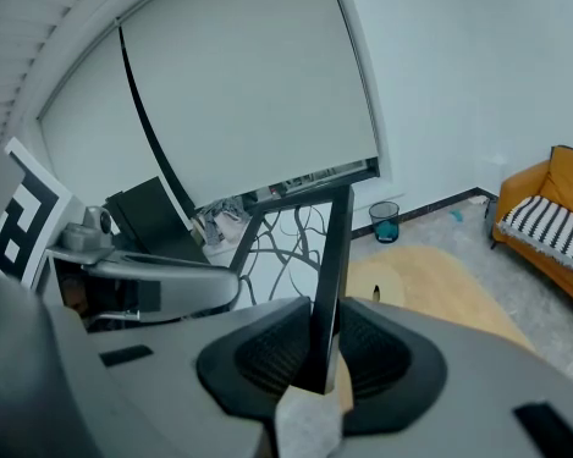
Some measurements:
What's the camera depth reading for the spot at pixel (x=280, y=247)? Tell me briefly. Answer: About 14.5 cm.
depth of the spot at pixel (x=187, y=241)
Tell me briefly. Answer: Around 115.3 cm.
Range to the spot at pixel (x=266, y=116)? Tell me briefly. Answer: Roughly 117.8 cm from the viewpoint.
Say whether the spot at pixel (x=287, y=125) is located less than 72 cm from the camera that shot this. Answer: nope
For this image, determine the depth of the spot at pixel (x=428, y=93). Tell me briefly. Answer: I'd estimate 80.8 cm.
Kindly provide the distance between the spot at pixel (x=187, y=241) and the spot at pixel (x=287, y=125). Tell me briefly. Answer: Straight line: 102.8 cm.
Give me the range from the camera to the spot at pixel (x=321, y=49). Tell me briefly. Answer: The camera is 88.7 cm from the spot at pixel (x=321, y=49).
